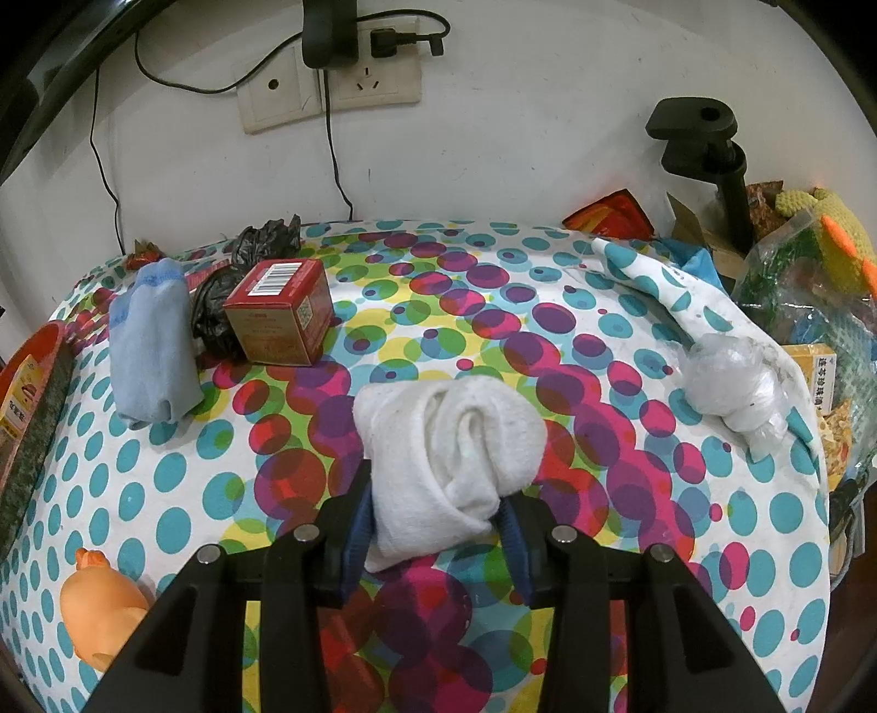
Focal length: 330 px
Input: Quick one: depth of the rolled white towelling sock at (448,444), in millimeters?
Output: Approx. 89 millimeters.
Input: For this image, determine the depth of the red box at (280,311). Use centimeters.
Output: Approx. 14.6 centimeters.
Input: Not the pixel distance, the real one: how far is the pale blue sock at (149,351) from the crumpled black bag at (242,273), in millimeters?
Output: Approx. 74 millimeters.
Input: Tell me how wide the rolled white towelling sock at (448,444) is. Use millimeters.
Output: Approx. 49 millimeters.
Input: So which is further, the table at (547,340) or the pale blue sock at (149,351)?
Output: The table.
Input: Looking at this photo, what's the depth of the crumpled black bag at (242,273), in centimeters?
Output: Approx. 17.0 centimeters.
